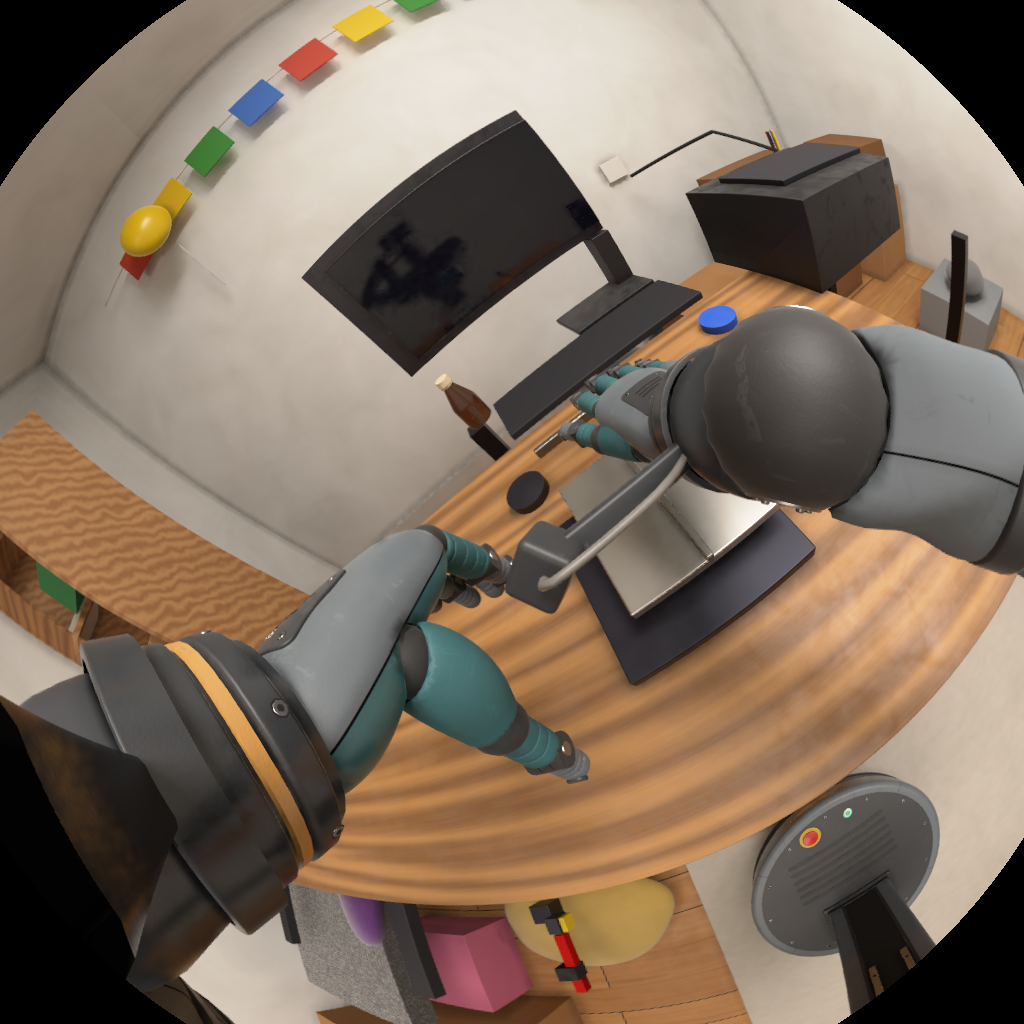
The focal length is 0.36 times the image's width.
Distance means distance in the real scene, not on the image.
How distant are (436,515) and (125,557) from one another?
34.33 inches

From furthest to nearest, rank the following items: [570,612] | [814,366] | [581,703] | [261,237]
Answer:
[261,237] → [570,612] → [581,703] → [814,366]

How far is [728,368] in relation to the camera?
0.262 feet

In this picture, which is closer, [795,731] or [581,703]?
[795,731]

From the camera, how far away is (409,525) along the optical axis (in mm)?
2097

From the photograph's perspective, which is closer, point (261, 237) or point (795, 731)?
point (795, 731)

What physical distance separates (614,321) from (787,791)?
762 millimetres

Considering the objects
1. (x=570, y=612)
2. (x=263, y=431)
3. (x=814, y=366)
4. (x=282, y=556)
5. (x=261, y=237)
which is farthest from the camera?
(x=282, y=556)

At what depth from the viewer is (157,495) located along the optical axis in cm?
122.6

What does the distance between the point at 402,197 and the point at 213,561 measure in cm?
106.8

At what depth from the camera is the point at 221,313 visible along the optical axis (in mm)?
1065

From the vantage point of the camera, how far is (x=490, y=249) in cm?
61.5

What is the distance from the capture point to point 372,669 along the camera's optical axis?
74 mm

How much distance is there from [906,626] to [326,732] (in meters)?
0.402

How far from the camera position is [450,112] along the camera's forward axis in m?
0.806

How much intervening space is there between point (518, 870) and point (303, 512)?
202.9cm

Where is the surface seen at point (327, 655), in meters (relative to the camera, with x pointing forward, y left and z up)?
(0.070, 0.041, -0.032)

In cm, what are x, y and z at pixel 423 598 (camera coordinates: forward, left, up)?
(10.7, 2.7, -2.6)

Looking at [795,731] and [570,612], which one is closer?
[795,731]

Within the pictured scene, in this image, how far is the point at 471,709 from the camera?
93mm

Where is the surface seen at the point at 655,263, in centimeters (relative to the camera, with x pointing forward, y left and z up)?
(145.5, -72.6, 125.8)

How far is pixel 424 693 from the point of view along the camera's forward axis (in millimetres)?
87

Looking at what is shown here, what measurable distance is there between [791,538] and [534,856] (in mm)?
413
